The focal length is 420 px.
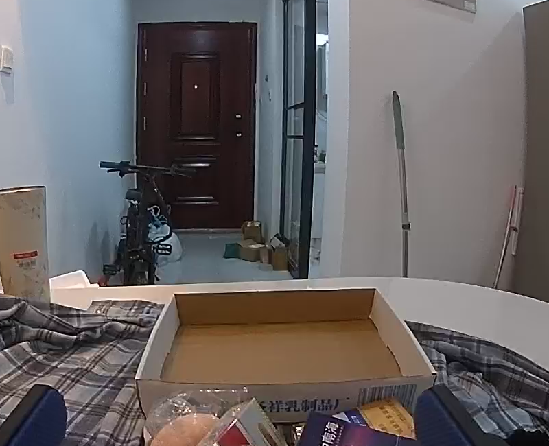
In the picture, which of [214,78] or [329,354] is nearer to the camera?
[329,354]

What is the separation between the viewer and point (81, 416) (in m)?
0.293

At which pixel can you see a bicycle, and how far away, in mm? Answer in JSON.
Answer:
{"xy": [142, 229], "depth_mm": 2515}

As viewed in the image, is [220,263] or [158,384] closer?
[158,384]

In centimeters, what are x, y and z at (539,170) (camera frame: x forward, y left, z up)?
(169.9, -124.8, 27.6)

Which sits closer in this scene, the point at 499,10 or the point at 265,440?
the point at 265,440

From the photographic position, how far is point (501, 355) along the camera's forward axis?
365mm

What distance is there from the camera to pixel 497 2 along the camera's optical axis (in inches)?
64.29

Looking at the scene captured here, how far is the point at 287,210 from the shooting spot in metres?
3.233

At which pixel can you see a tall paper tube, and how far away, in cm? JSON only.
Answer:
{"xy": [19, 242], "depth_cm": 46.1}

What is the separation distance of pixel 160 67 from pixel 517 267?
3614 millimetres

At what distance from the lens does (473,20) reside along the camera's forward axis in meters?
1.635

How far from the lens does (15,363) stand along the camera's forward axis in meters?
0.346

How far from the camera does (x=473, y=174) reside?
5.786 ft

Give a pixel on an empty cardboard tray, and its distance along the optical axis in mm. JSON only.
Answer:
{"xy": [281, 352], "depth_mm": 414}

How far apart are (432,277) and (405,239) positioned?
27.0 centimetres

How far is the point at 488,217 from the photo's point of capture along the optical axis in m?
1.816

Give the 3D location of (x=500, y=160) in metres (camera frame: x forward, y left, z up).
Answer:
(1.779, -1.069, 0.317)

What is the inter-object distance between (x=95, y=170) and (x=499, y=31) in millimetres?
2455

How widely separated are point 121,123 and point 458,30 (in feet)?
9.024
